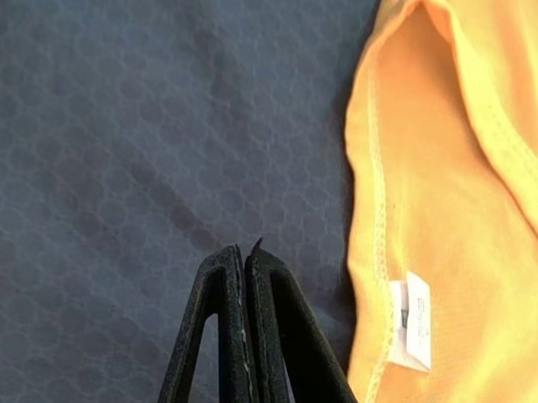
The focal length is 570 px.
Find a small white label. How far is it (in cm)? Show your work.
Pixel: (411, 342)
Edge pixels: (410, 273), (410, 367)
Size in pixels = 367 - 273 = 94 px
Physical size ≈ 2.7 cm
Distance = focal length * physical size / size in pixels = 570 * 2.7 / 94 = 16.4 cm
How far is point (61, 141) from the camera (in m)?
0.159
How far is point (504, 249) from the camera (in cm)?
16.8
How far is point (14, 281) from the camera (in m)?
0.149
